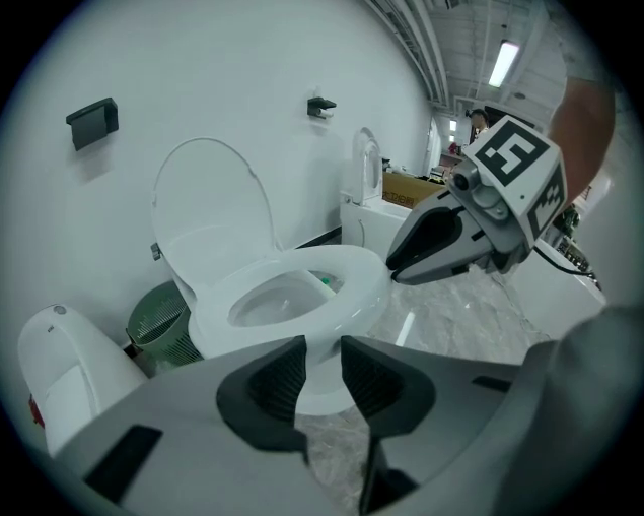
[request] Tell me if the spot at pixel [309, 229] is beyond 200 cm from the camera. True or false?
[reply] false
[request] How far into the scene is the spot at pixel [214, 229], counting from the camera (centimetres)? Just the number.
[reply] 39.8
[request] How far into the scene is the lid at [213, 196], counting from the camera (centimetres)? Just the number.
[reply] 37.5
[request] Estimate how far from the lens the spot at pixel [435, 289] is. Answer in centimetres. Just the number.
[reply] 100.5
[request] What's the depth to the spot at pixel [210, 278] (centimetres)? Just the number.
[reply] 39.3
